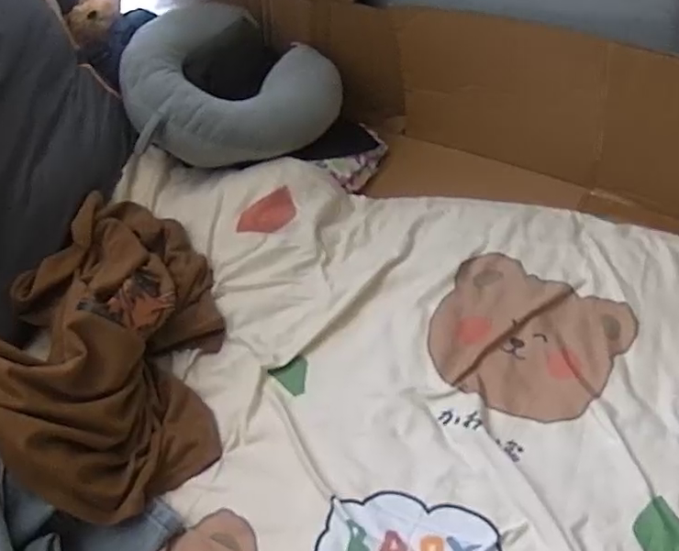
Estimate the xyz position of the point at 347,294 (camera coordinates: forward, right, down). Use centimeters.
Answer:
(75.2, 0.9, 2.1)

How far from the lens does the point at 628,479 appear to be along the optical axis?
1.782 feet

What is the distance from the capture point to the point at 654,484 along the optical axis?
53.3cm

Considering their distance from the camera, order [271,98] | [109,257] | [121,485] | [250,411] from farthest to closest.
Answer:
[271,98], [109,257], [250,411], [121,485]

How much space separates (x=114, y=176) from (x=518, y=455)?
622mm

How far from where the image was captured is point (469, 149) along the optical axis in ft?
3.169

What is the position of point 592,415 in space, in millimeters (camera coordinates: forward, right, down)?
(598, 240, 131)

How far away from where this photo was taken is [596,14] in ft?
2.461

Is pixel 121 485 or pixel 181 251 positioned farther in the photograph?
pixel 181 251

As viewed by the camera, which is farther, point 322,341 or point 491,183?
point 491,183

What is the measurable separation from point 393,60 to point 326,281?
368 mm

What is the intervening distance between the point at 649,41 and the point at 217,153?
1.794 ft

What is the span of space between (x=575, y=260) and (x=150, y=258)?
0.487 m

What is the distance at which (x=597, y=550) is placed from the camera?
0.504m

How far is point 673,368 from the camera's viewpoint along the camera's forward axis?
61.6 centimetres

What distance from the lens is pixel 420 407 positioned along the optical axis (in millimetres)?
642

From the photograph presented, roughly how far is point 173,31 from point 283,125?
22.2cm

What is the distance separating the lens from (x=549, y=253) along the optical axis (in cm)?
75.7

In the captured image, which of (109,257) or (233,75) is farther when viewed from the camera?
(233,75)

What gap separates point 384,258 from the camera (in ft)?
2.561

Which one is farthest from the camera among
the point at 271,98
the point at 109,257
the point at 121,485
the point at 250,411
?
the point at 271,98

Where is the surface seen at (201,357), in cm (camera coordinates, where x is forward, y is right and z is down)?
(73.4, -15.4, 8.5)

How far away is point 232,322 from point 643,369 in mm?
448
